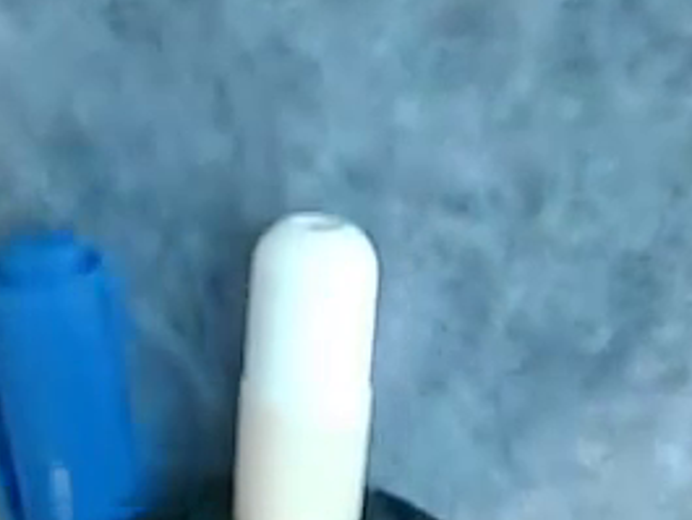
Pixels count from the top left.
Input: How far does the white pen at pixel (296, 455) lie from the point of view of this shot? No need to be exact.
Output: I'd estimate 11 centimeters.
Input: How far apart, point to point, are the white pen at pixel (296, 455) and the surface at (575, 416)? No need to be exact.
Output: 3 centimeters
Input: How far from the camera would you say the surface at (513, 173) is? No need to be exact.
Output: About 11 centimeters from the camera.
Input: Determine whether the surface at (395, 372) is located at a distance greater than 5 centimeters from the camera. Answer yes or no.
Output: Yes
